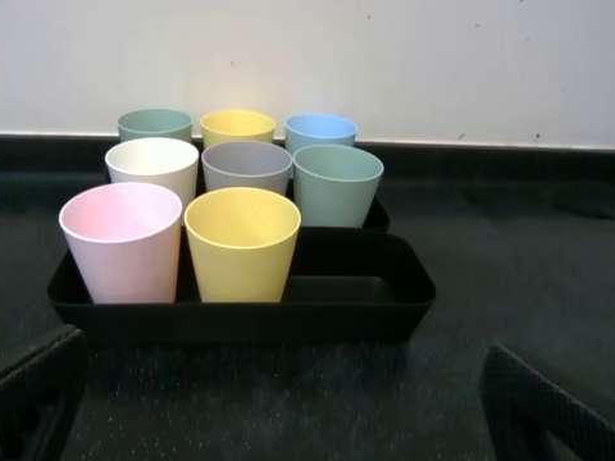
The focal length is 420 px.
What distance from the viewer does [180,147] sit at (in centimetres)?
35.1

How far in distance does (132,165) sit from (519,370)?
32.7cm

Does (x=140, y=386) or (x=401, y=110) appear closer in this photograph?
(x=140, y=386)

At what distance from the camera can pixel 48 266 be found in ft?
1.09

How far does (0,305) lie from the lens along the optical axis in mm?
290

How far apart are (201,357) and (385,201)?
0.30 meters

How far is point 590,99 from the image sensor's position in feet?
1.76

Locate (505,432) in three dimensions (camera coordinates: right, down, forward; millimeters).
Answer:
(41, 42, 91)

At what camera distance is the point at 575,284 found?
39.9 cm

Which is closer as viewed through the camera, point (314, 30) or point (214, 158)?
point (214, 158)

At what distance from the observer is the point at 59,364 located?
83 mm

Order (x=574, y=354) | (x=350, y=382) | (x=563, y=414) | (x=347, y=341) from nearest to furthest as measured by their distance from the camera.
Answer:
1. (x=563, y=414)
2. (x=350, y=382)
3. (x=347, y=341)
4. (x=574, y=354)

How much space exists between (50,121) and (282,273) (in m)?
0.35

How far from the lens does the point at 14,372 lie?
71mm

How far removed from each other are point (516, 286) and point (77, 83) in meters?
0.48

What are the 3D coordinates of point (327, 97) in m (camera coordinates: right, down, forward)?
(0.021, -0.151, 0.478)

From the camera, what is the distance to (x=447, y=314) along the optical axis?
343 mm

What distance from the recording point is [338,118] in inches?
17.86

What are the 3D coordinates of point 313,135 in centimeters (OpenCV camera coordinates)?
(0.5, -10.2, 44.8)

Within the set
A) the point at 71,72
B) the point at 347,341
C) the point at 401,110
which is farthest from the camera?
the point at 401,110

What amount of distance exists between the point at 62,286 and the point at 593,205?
588 mm

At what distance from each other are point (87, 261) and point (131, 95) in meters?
0.27

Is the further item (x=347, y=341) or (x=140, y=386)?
(x=347, y=341)
